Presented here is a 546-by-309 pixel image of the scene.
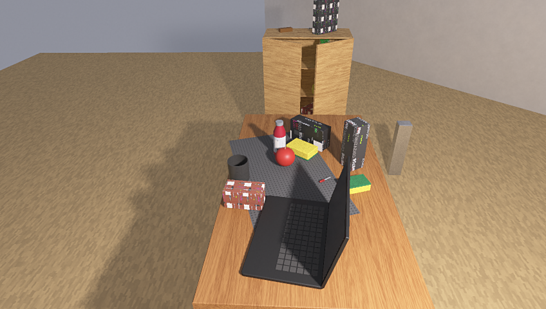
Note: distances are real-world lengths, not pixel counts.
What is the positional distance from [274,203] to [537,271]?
5.591 feet

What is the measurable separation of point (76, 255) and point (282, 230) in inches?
62.99

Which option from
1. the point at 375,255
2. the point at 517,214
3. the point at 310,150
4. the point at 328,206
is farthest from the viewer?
the point at 517,214

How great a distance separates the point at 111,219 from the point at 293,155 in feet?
5.180

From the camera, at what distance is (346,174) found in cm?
89.1

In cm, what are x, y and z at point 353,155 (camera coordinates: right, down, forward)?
(29.7, 0.4, 118.8)

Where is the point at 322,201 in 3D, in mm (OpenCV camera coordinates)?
(170, 161, 1091)

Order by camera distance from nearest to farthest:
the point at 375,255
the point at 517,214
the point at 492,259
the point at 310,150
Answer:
the point at 375,255 → the point at 310,150 → the point at 492,259 → the point at 517,214

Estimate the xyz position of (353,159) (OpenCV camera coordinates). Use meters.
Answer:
(0.304, 0.021, 1.203)

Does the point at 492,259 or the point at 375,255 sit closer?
the point at 375,255

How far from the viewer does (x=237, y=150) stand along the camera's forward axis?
4.498ft

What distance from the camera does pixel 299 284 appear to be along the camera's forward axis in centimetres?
82.3

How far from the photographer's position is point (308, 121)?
1.367m

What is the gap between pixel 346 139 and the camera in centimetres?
118.9

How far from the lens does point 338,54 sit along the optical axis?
2.056 meters

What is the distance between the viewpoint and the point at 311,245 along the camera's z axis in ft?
3.017

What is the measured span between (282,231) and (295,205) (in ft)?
0.401

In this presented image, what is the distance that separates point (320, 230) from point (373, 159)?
1.525 feet

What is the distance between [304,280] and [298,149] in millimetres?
587

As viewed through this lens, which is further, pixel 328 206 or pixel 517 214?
pixel 517 214

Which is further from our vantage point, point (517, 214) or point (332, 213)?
point (517, 214)

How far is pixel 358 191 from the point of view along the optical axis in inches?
44.19

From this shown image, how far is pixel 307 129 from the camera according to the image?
1.347 metres
